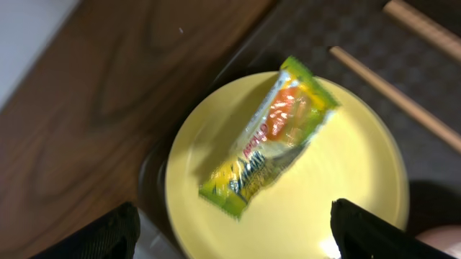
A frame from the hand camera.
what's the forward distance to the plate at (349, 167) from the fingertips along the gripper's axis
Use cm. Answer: Something like 8.9 cm.
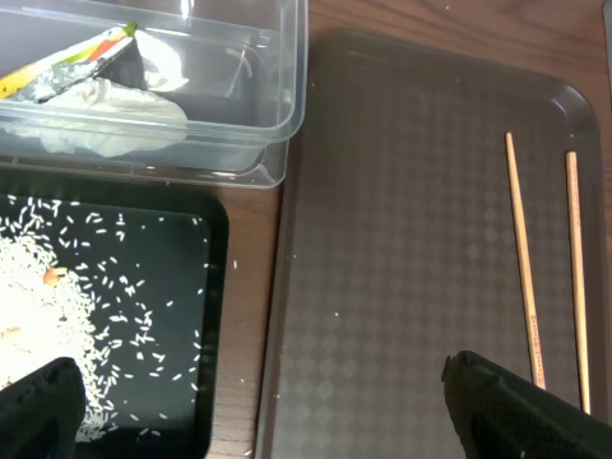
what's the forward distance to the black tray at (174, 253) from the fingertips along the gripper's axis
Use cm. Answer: Something like 20.3 cm.
